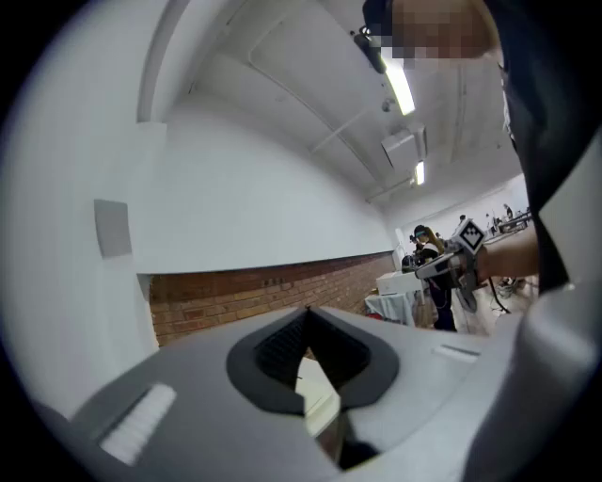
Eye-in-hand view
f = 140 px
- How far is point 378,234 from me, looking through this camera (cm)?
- 326.4 cm
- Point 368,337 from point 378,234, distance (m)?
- 3.692 m
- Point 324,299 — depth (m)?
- 1.376 m
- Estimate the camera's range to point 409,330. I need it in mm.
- 58 mm
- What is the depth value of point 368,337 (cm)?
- 6.1 cm
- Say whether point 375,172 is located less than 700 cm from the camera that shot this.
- yes
